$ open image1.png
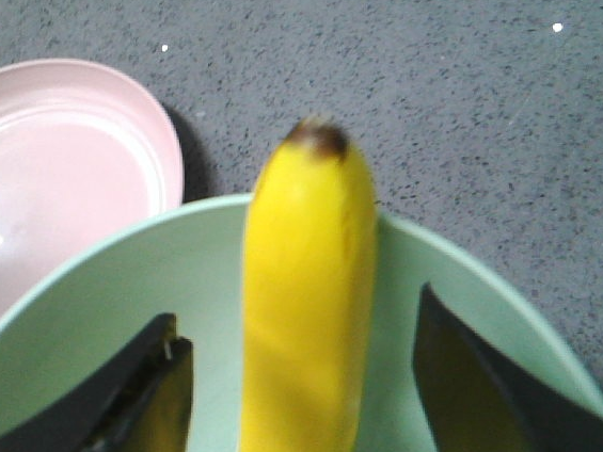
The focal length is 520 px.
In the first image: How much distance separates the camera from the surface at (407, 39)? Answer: 0.323 m
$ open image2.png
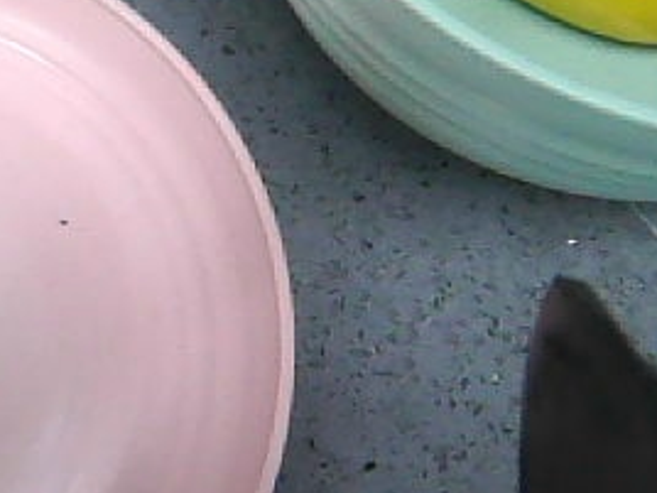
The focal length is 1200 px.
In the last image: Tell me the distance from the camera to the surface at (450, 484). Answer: 0.281 m
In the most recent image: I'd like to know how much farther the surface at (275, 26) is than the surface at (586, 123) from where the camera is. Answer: 0.106 m
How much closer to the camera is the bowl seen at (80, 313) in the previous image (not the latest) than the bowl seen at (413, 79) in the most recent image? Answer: 0.032 m
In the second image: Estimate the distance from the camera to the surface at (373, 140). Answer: 0.304 m
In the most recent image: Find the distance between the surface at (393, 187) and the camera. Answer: 0.302 m
